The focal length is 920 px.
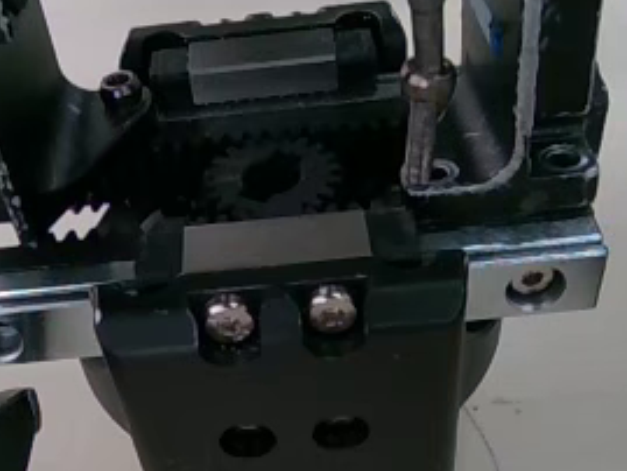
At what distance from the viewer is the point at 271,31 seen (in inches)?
4.84

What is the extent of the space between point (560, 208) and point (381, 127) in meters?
0.028

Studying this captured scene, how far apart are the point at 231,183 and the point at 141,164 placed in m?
0.013

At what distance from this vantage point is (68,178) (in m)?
0.103

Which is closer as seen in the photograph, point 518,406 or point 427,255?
point 427,255

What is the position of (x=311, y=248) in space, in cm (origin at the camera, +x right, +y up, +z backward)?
(0.0, -0.1, -9.1)

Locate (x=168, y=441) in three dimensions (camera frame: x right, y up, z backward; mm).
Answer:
(-15, -22, -96)

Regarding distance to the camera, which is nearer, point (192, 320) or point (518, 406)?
point (192, 320)

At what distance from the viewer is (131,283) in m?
0.090

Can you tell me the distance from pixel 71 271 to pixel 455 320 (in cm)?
4.1

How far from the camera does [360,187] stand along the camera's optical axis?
0.114 metres

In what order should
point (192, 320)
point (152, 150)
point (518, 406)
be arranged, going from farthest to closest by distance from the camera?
point (518, 406) → point (152, 150) → point (192, 320)

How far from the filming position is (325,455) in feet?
0.327

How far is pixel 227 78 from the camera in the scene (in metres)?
0.118

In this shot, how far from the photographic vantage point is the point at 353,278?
88 mm

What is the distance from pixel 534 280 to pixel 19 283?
0.055 meters

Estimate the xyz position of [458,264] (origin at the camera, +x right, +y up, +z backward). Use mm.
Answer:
(14, -3, -90)

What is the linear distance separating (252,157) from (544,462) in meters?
0.070

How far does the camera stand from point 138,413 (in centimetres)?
9.2

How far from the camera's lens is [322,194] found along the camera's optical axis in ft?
0.357

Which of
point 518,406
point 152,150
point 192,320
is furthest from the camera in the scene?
point 518,406
